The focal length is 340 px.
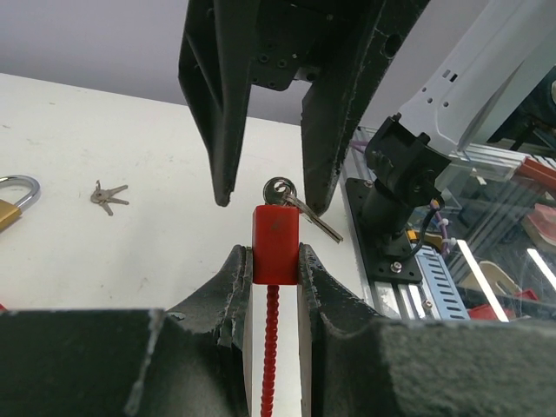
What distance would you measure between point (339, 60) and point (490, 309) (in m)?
0.387

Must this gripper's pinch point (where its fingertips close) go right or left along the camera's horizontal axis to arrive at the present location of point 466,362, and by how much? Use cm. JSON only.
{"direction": "right", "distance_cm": 1.7}

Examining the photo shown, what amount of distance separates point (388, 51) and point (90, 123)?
52.0cm

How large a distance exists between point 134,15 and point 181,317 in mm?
655

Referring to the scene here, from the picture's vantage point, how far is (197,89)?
168 millimetres

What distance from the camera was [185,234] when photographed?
39.9 centimetres

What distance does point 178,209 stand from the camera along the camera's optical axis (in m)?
0.428

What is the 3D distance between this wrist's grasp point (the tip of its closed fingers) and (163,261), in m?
0.250

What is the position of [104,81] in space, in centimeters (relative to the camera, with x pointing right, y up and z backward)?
(-33.0, 24.8, -64.1)

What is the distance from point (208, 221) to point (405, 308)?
25.3 centimetres

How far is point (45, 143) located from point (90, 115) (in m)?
0.099

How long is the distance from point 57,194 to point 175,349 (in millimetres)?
443

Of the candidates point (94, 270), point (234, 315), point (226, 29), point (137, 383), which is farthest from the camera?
point (94, 270)

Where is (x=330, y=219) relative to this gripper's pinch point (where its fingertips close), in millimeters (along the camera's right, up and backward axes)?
(72, 8, -323)

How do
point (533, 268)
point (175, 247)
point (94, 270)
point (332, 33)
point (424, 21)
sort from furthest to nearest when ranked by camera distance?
1. point (424, 21)
2. point (533, 268)
3. point (175, 247)
4. point (94, 270)
5. point (332, 33)

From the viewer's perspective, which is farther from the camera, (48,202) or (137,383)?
(48,202)

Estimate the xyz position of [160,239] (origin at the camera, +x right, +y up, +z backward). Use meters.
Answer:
(-0.134, -0.031, -0.386)

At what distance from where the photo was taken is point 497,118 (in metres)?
0.714

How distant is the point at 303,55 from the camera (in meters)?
0.173

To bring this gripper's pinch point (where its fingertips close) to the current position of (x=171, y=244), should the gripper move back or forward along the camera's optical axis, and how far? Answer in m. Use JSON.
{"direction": "forward", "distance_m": 0.235}

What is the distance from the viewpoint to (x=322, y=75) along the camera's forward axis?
0.171 metres

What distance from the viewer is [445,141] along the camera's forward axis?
1.180ft

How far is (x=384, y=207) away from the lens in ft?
1.408

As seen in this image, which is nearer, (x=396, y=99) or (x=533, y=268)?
(x=533, y=268)

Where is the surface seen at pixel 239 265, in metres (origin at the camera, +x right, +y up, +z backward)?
(-0.013, -0.018, -0.114)

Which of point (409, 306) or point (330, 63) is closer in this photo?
point (330, 63)

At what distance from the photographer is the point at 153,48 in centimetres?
60.7
